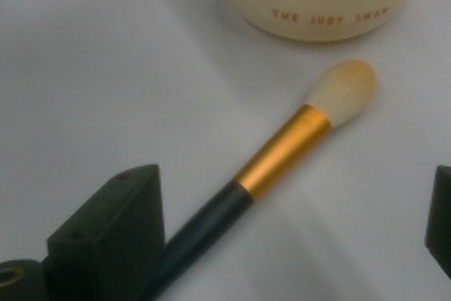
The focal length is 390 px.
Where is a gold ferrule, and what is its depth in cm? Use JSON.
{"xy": [305, 130], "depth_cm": 15.2}
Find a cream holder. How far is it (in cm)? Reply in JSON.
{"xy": [308, 13], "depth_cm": 16.7}
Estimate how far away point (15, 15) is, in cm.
20.0
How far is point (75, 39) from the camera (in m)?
0.192
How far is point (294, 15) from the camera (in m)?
0.168
